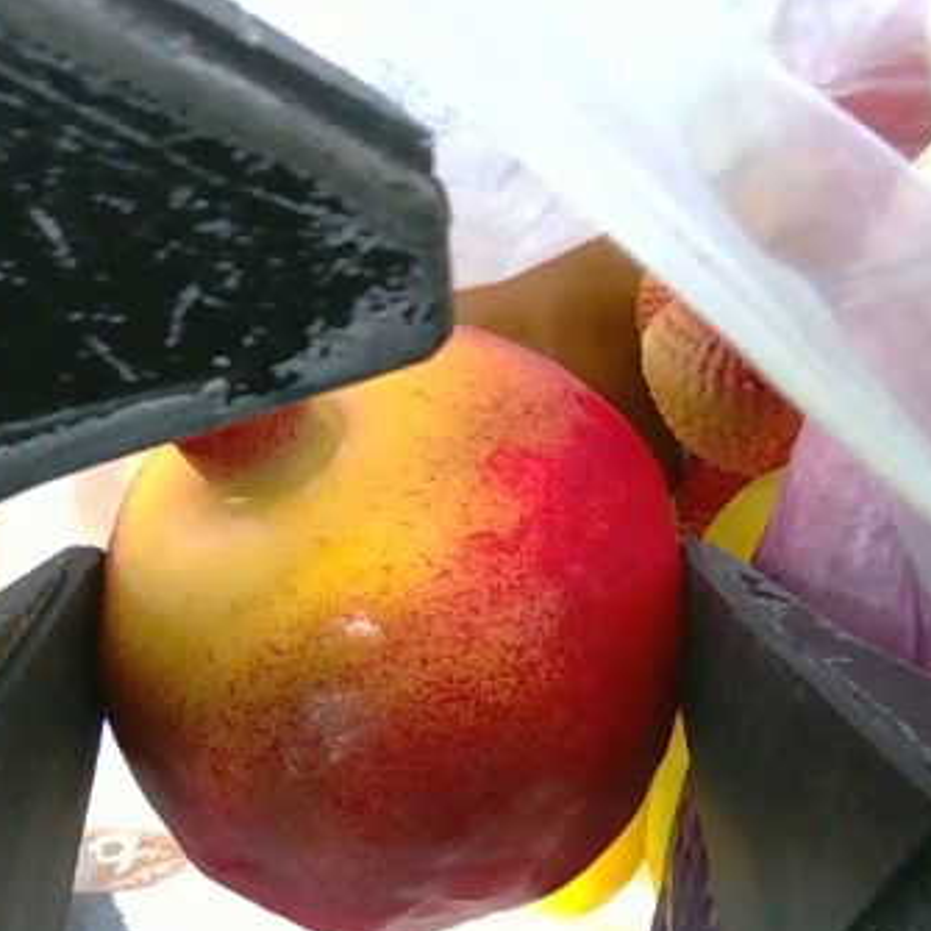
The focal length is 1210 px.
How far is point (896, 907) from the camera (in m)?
0.08
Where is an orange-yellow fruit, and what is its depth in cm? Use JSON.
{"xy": [390, 635], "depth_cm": 11.0}
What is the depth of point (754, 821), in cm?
11.3
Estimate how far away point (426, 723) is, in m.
0.11
